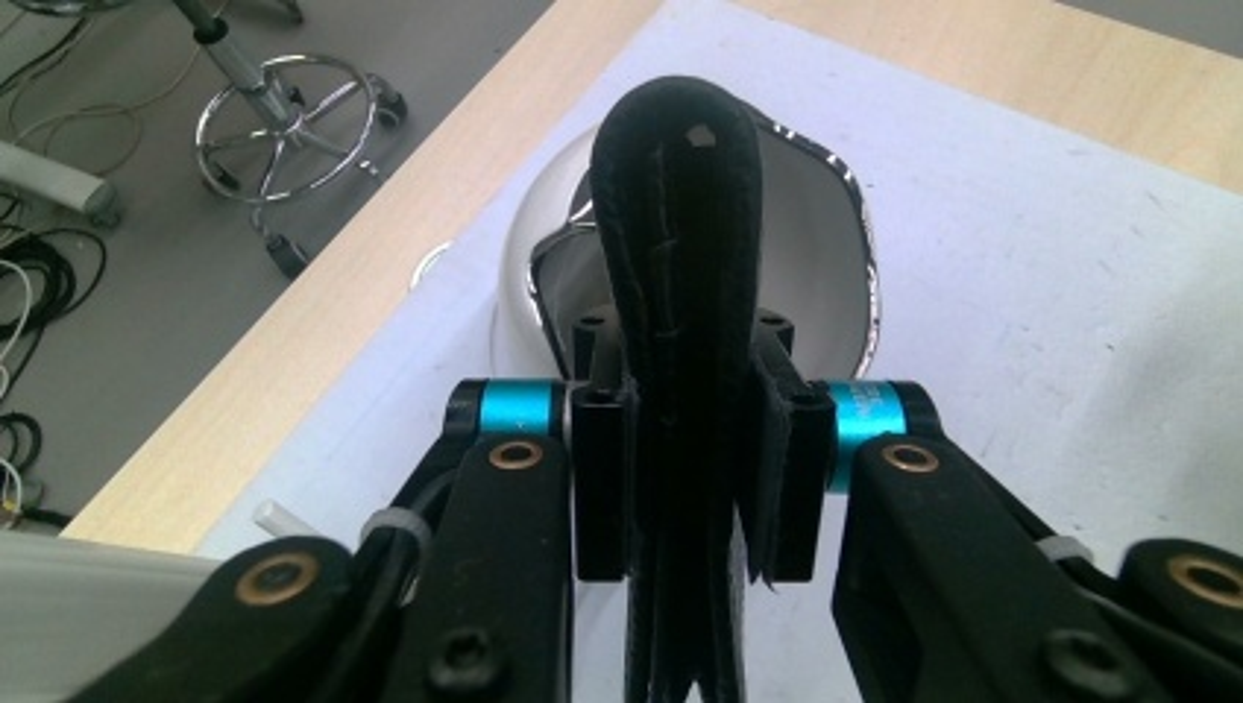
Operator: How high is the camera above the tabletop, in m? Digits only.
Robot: 0.274
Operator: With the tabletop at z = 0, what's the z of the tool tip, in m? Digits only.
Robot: 0.167
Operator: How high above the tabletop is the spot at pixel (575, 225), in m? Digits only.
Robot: 0.119
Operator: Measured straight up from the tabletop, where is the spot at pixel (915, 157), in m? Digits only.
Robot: 0.000
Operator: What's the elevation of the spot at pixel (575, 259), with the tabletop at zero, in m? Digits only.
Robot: 0.113
